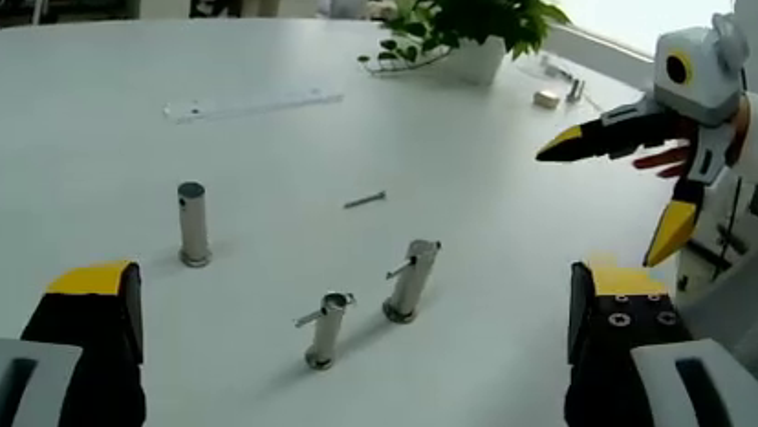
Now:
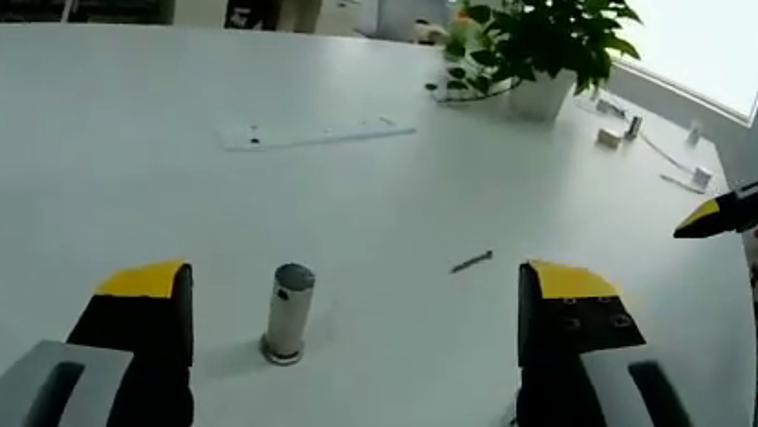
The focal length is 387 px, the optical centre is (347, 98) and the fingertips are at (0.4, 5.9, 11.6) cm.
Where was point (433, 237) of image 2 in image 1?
[340, 184]
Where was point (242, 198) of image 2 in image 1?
[182, 157]
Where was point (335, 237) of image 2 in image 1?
[253, 183]
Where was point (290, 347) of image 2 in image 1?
[199, 253]
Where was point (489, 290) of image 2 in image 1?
[379, 223]
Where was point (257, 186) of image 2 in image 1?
[195, 147]
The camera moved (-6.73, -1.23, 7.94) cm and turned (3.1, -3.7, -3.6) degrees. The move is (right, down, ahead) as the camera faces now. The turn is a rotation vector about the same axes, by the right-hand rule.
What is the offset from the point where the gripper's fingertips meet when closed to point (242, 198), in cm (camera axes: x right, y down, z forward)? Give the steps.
Same point in image 1: (182, 157)
Lens distortion: too large to triangulate
Estimated depth ≈ 31.6 cm
Right of the camera ≈ -9.0 cm
Down from the camera ≈ 8.6 cm
Offset = (right, down, depth) - fingertips = (-9.0, 8.6, 31.6) - (0.4, 5.9, 11.6) = (-9.4, 2.7, 20.0) cm
Between the fingers? no
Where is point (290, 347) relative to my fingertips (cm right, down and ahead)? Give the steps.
Same point in image 1: (199, 253)
Lens distortion: too large to triangulate
Estimated depth ≈ 17.4 cm
Right of the camera ≈ -3.1 cm
Down from the camera ≈ 13.3 cm
Offset = (right, down, depth) - fingertips = (-3.1, 13.3, 17.4) - (0.4, 5.9, 11.6) = (-3.5, 7.4, 5.8) cm
Between the fingers? no
